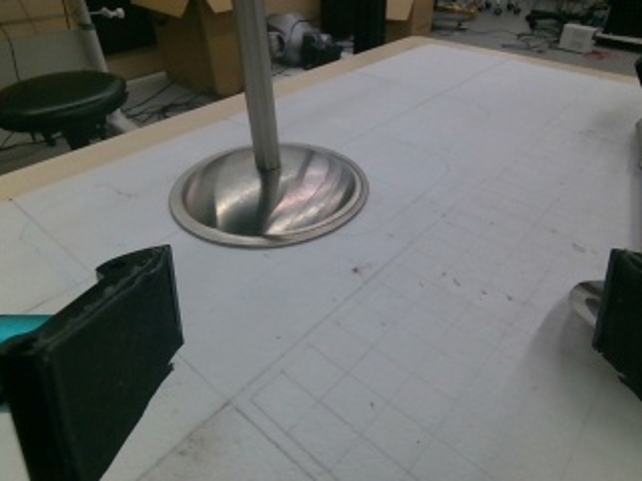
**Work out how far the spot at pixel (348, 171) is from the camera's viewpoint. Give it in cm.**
It's roughly 35.0 centimetres from the lens.

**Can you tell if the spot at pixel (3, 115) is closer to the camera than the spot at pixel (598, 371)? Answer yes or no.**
no

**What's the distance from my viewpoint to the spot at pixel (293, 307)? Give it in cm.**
Roughly 24.2 centimetres.

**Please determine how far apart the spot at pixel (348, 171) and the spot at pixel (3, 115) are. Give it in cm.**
About 102.8 centimetres, straight-line.

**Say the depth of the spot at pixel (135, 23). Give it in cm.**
Maybe 237.5 centimetres.

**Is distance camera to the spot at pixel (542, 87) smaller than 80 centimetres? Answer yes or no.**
yes

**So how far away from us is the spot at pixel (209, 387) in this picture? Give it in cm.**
It's 20.3 centimetres away.

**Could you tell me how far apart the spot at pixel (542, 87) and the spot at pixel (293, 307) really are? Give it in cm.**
It comes to 45.6 centimetres.

